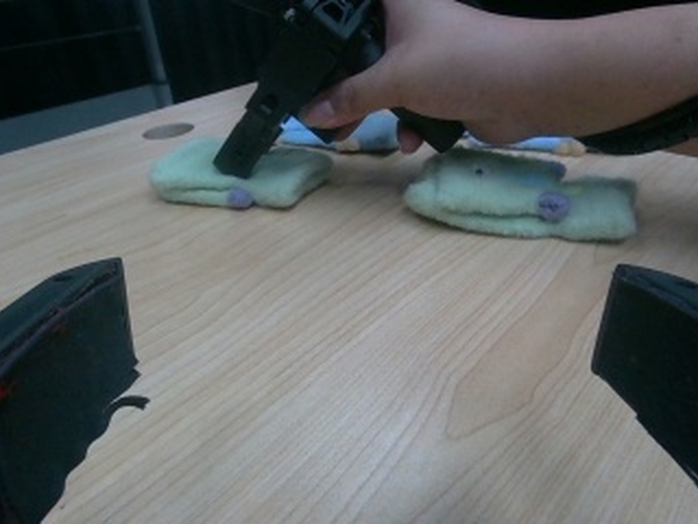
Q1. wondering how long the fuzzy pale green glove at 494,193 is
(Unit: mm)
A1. 110

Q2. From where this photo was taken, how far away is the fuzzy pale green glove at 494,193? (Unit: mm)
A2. 249

